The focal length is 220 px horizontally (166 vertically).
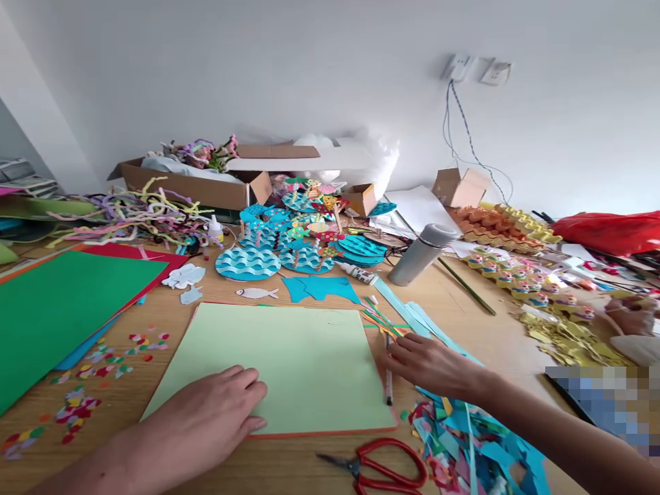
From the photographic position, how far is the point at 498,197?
1277 mm

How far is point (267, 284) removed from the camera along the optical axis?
1.485ft

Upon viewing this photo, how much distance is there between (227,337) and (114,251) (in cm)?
35.7

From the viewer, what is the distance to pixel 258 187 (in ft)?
1.966

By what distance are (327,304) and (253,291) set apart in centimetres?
15.5

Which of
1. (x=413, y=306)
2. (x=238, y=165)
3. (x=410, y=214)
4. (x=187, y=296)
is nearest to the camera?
(x=187, y=296)

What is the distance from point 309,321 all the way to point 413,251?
0.984ft

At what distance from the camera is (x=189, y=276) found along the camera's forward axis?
1.361ft

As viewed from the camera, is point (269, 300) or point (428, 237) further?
point (428, 237)

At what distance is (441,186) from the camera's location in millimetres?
1081

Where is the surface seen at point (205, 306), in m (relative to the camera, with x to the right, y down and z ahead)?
(-0.227, 0.142, 0.372)

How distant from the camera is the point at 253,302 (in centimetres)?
40.7

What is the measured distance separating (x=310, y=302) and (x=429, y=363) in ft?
0.749

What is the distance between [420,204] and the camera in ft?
3.056

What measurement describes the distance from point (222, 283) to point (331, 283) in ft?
0.776

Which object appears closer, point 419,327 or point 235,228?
point 419,327

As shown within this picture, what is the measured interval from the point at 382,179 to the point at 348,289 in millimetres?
749

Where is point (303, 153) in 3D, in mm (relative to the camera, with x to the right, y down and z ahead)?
(-98, -438, 748)

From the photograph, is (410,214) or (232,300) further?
(410,214)

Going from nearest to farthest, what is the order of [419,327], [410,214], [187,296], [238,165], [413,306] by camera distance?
[187,296], [419,327], [413,306], [238,165], [410,214]

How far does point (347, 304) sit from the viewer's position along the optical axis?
45.5 centimetres

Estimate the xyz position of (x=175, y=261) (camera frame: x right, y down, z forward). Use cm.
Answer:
(-32.8, 3.9, 42.8)

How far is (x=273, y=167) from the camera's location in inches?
27.35
